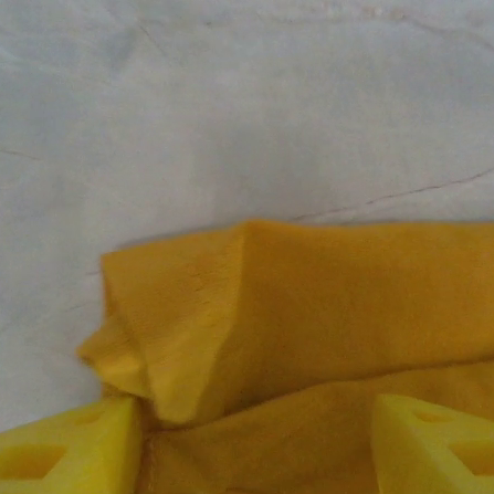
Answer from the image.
Q1. Compute the distance along the gripper's forward axis from the finger tips to the yellow cloth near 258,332.
A1. 15 millimeters.

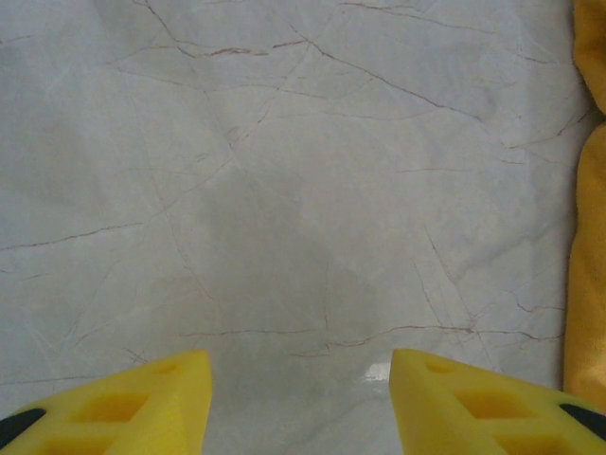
Q2. Compute the distance along the gripper's forward axis from the finger tips to the yellow cloth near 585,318.
A2. 25 millimeters.

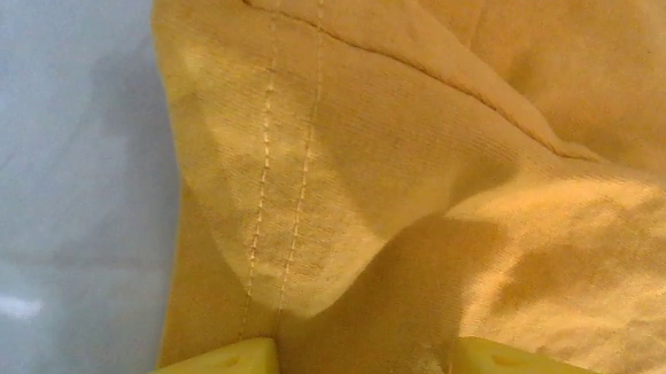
Q3. Compute the distance along the gripper's forward axis from the finger tips to the yellow cloth near 386,207.
A3. 7 millimeters.

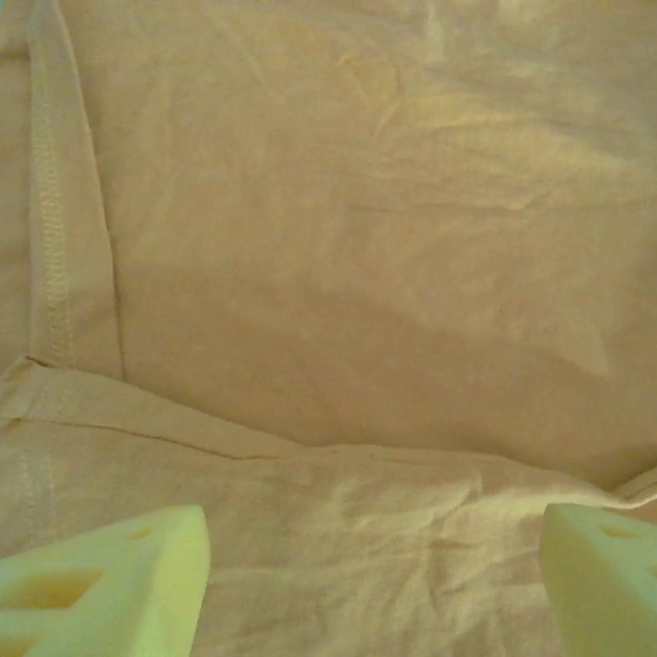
Q4. Compute the distance along the gripper's forward axis from the finger tips to the yellow cloth near 400,238.
A4. 153 millimeters.

